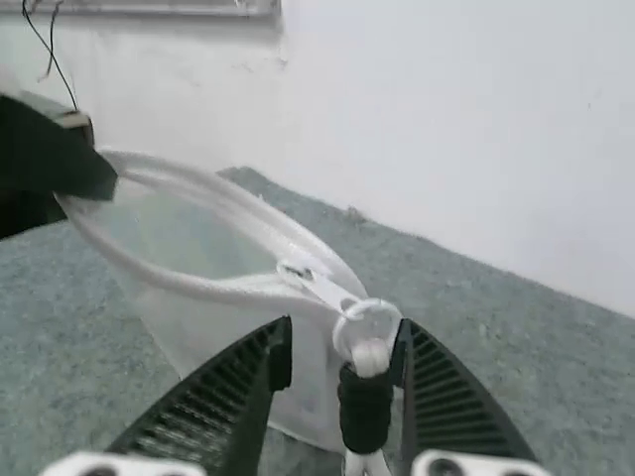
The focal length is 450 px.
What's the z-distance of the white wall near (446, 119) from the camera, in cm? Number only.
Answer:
46.4
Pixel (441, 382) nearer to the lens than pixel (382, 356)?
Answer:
yes
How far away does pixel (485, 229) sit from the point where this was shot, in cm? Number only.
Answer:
48.0
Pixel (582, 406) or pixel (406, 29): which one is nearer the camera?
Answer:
pixel (582, 406)
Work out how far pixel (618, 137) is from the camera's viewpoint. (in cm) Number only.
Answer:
36.6
